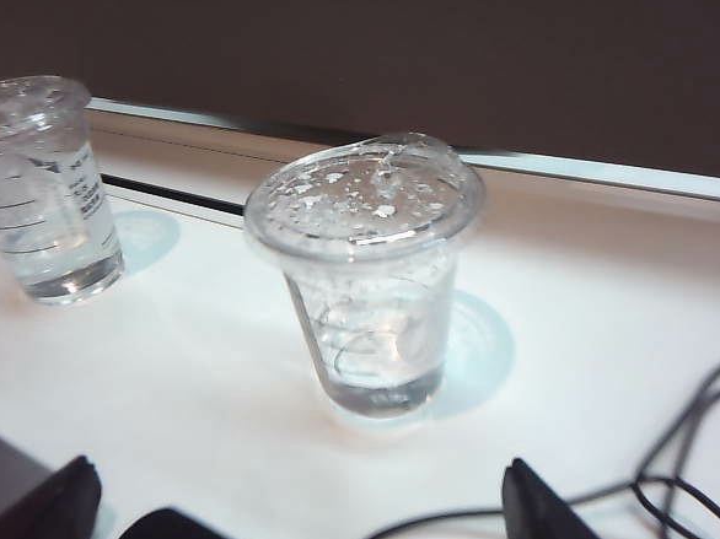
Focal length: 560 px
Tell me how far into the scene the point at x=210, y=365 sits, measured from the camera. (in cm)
30.4 cm
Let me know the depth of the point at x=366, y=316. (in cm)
21.1 cm
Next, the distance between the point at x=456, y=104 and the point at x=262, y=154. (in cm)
19.8 cm
